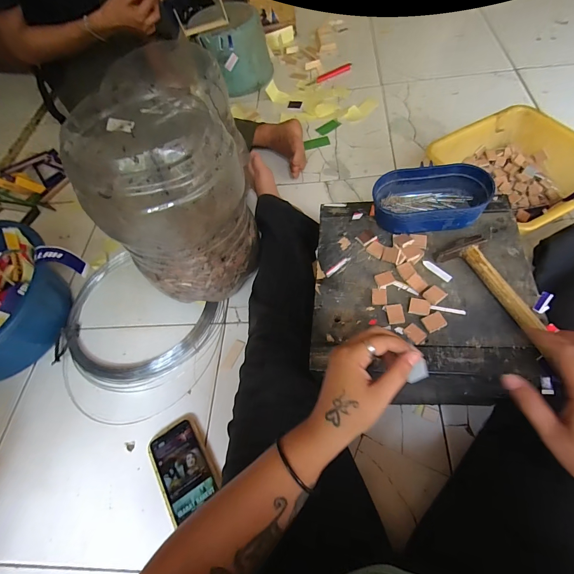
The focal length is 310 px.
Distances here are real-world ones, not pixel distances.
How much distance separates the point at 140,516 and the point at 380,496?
0.379 meters

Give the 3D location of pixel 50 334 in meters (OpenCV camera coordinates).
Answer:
(-0.495, 0.104, 0.694)

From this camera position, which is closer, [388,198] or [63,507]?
[388,198]

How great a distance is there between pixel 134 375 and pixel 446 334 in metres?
0.569

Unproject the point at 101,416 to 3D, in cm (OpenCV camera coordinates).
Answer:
(-33.8, 24.1, 58.9)

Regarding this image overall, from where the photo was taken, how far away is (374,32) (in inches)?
43.92

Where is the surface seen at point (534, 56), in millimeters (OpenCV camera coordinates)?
(753, -694, 906)

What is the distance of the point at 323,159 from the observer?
34.15 inches

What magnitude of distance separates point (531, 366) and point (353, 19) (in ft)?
4.620

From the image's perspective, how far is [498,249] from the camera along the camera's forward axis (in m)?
0.396

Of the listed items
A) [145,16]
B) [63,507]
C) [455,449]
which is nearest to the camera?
[455,449]

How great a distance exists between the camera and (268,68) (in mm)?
1076

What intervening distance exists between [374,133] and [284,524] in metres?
0.915

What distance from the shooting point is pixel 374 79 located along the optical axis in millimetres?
996

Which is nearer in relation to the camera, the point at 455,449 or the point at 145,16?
the point at 455,449

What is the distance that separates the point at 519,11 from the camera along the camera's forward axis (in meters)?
1.104

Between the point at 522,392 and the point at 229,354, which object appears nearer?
the point at 522,392

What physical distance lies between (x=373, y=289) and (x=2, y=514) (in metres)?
0.713

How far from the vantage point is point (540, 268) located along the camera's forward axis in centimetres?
51.0

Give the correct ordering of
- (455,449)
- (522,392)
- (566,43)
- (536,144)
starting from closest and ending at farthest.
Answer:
(522,392), (455,449), (536,144), (566,43)

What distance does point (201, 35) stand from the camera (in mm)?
974

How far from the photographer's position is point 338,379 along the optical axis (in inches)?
10.71

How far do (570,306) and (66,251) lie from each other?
91.5cm
